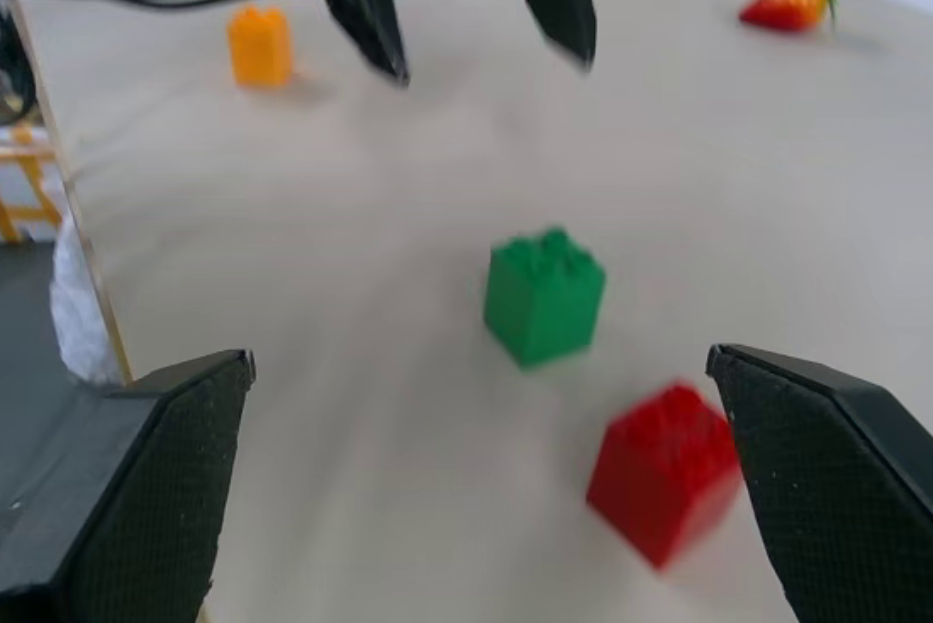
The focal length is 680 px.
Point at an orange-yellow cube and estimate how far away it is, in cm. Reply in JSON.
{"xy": [258, 44], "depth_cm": 42.0}
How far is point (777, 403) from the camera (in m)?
0.085
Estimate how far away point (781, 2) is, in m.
0.576
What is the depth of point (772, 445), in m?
0.086
